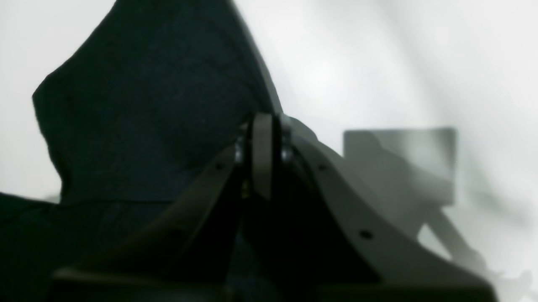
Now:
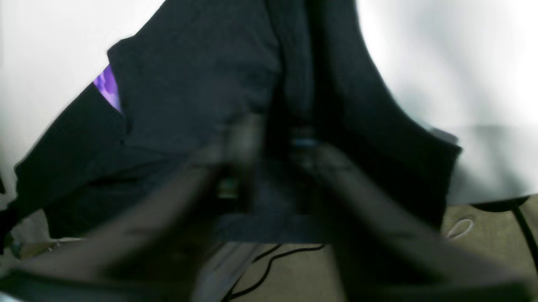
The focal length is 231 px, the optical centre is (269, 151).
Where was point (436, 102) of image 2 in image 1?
out of view
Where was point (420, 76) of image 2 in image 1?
out of view
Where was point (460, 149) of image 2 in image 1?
out of view
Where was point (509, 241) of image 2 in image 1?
out of view
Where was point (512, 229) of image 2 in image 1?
out of view
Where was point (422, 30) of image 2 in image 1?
out of view
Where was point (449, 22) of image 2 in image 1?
out of view
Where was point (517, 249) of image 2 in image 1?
out of view
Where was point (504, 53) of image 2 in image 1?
out of view
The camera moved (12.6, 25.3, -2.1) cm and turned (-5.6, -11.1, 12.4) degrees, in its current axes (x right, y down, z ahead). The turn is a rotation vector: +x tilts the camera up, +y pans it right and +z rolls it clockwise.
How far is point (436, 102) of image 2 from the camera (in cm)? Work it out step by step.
Match in image 1: out of view, so can't triangulate
Estimated depth ≈ 12.2 cm
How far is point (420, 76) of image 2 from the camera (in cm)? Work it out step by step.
Match in image 1: out of view, so can't triangulate
Estimated depth ≈ 12.2 cm
